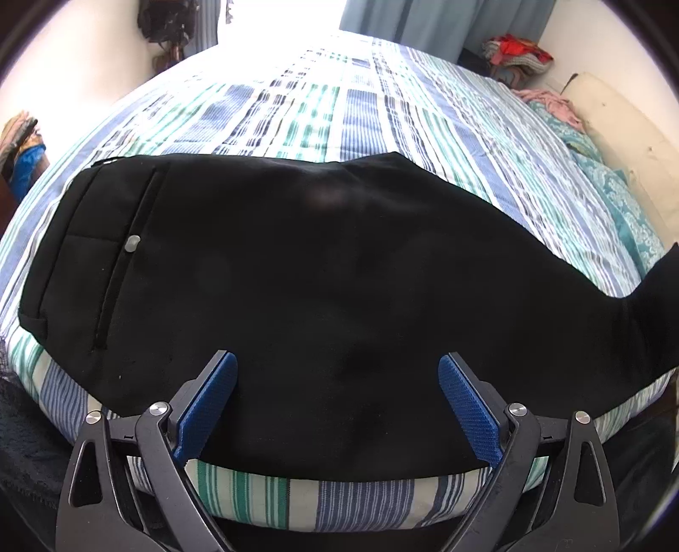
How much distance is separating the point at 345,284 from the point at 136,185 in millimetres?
158

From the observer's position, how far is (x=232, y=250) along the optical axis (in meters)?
0.139

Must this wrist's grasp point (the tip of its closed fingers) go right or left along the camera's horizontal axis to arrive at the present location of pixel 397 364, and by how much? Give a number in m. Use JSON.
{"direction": "right", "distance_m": 0.033}

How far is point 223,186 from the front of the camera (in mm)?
151

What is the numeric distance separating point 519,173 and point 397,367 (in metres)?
0.465

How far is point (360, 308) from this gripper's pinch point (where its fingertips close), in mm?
28

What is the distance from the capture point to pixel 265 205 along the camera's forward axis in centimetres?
15.5

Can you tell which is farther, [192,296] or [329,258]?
[329,258]

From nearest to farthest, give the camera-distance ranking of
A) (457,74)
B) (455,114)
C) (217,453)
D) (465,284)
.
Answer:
(217,453), (465,284), (455,114), (457,74)

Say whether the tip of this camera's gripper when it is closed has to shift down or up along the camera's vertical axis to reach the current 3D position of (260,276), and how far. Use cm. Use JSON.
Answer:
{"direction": "up", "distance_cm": 3.7}

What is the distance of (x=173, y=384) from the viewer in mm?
103

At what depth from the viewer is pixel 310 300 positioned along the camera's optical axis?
0.144 meters

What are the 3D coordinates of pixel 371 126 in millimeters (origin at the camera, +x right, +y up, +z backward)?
(46, 207, -307)

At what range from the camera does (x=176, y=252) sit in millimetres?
128

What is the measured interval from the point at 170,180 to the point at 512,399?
276 mm

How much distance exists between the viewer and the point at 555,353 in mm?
167

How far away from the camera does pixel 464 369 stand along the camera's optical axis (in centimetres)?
9.7

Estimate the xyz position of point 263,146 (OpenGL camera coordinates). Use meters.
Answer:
(-0.079, 0.145, -0.248)

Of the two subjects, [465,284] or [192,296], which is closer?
[192,296]

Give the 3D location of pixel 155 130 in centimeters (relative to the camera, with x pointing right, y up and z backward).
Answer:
(-24.4, 20.3, -24.6)

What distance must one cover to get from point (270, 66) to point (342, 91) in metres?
0.212

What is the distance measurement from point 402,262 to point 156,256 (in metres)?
0.152

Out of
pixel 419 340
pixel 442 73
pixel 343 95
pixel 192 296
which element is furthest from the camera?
pixel 442 73

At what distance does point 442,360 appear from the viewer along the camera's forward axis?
11.3cm

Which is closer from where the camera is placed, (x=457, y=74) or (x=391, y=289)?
(x=391, y=289)

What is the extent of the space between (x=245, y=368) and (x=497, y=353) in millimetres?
161

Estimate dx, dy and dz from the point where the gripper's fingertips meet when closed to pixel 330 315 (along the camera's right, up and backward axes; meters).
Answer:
(-0.003, 0.016, -0.011)
